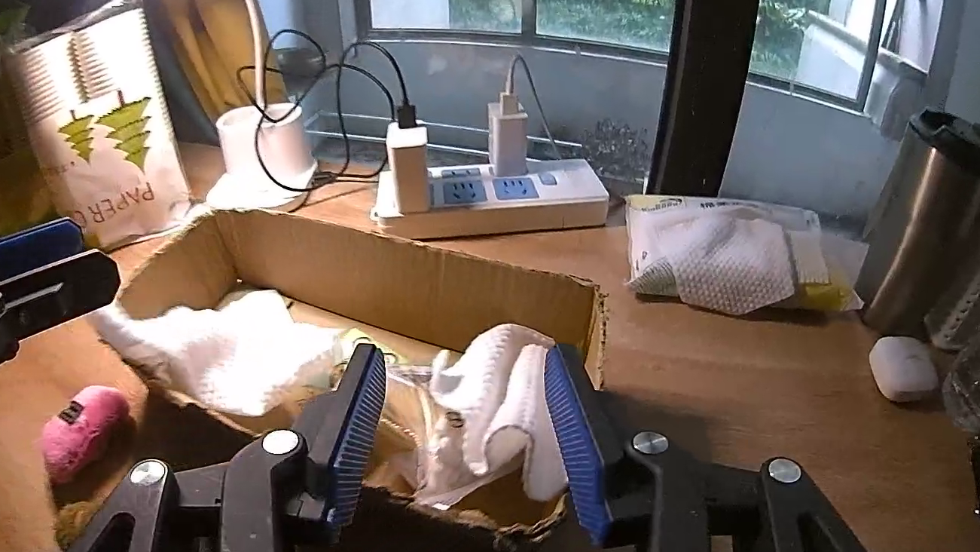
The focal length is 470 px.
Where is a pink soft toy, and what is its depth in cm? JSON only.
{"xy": [87, 411], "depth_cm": 18.9}
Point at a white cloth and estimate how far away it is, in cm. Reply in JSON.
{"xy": [242, 357], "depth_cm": 22.1}
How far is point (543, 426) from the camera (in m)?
0.148
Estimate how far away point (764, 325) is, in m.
0.274
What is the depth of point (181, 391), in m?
0.180
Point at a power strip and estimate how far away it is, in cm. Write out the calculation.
Location: (556, 193)
Opposite edges: (374, 207), (606, 191)
Size in the image = sqrt((606 - 374)^2 + (207 - 191)^2) = 233 px
Actual size: about 19.0 cm
Depth = focal length * actual size / size in the image = 470 * 19.0 / 233 = 38.3 cm
